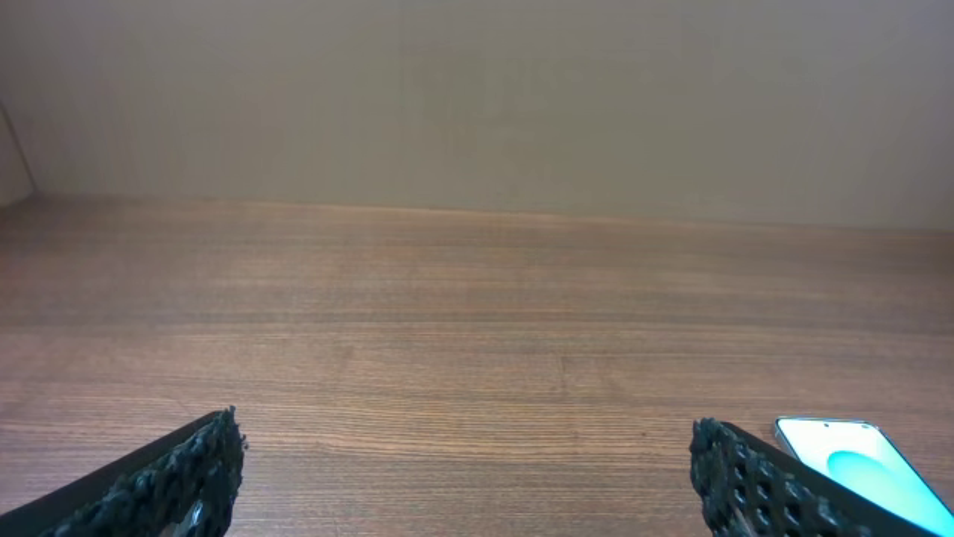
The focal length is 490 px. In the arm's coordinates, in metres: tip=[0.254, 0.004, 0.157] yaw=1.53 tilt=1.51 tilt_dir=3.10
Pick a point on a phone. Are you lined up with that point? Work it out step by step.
Phone: at (842, 448)
Spot straight below the gripper: below the picture
Offset right in the picture ≈ 0.242 m
Offset up in the picture ≈ 0.145 m
Picture right, in the arm's axes = (cos(yaw), sin(yaw)) = (cos(1.53), sin(1.53)) = (0.041, 0.999)
Picture up, in the arm's axes = (-sin(yaw), cos(yaw)) = (-0.999, 0.041)
Move = offset right * picture right + offset up * picture up = 0.242 * (0.041, 0.999) + 0.145 * (-0.999, 0.041) = (-0.135, 0.248) m
Goal = tip + move = (0.254, 0.004) + (-0.135, 0.248) = (0.119, 0.252) m
Length of the move = sqrt((-0.135)^2 + 0.248^2) = 0.282 m
Lined up (within 0.02 m)? 0.282 >= 0.02, so no
